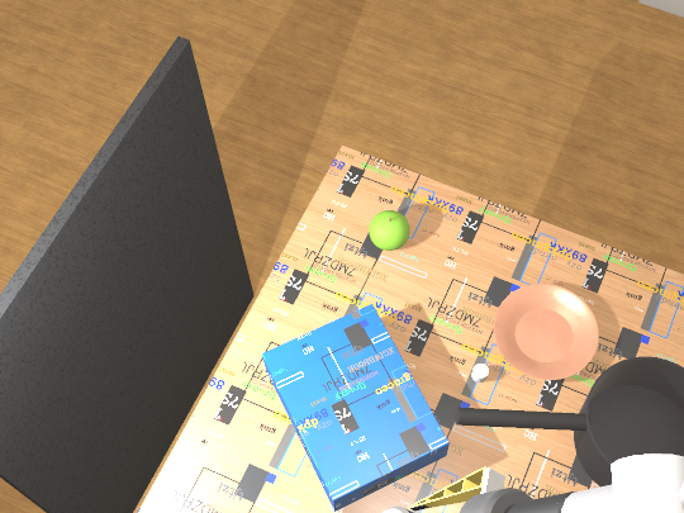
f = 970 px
spatial distance the pot at [627, 417] to the box at [355, 407] (cm): 37
which farther the plate at [546, 331] or the spot at [276, 214]: spot at [276, 214]
the box at [355, 407] depth (cm): 126
